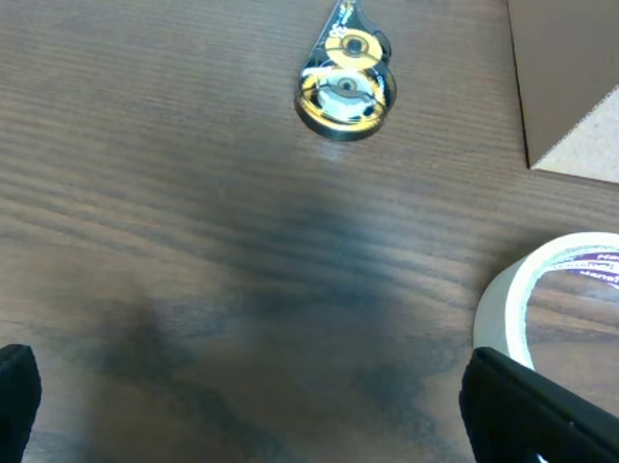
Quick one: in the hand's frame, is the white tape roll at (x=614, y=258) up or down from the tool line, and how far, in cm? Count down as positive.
2.2

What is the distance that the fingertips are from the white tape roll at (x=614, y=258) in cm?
16.3

